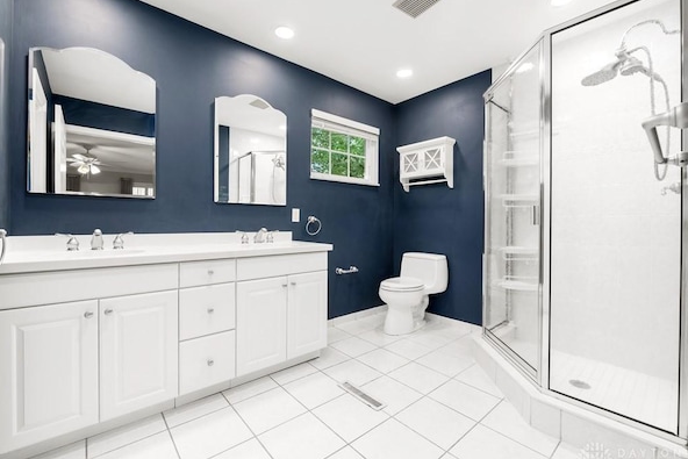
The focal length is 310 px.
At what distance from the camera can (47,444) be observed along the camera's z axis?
4.45 ft

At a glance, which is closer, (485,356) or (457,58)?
(485,356)

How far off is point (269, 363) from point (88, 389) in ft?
3.03

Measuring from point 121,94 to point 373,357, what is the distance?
2504mm

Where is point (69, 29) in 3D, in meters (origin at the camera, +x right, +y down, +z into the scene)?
(-1.59, -1.16, 1.75)

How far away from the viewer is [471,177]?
304cm

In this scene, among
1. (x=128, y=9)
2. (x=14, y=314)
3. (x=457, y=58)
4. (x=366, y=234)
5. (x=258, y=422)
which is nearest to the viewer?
(x=14, y=314)

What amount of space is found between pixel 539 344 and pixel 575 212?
3.39 ft

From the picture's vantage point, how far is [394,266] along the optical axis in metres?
3.72

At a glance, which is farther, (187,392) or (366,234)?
(366,234)

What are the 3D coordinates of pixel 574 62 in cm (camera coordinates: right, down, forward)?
(151, -110, 209)

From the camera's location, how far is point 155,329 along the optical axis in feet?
5.14

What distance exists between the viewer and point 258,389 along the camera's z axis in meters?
1.92

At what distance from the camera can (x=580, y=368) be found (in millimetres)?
2011

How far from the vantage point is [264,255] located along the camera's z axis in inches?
78.1

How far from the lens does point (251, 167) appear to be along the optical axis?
99.0 inches

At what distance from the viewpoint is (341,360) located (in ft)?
7.73

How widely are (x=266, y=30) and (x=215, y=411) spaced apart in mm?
2556

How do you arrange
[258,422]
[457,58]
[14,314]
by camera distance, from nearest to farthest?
[14,314] → [258,422] → [457,58]

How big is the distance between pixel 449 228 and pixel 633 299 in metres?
1.47

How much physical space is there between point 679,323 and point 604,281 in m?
0.63

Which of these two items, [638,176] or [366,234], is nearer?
[638,176]

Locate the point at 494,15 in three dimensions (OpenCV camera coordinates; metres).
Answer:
(1.03, -1.47, 2.16)
